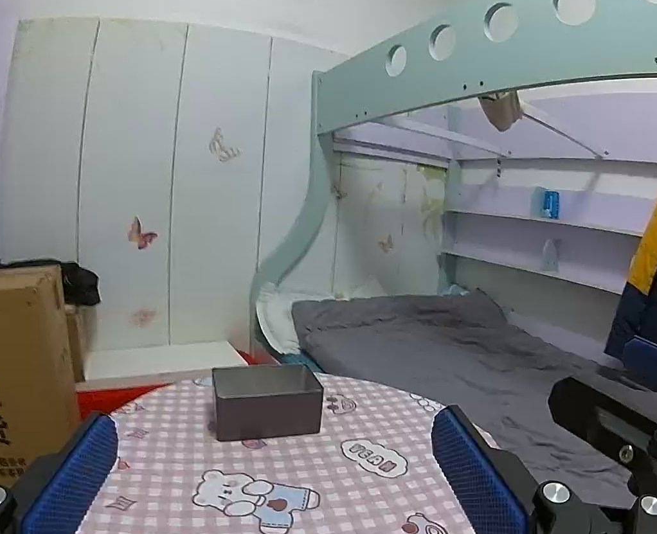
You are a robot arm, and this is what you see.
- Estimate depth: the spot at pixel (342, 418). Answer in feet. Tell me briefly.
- From where the picture was taken, the spot at pixel (342, 418) is about 1.8 feet away.
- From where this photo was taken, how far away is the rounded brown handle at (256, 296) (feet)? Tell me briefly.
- The camera can't see the rounded brown handle from here.
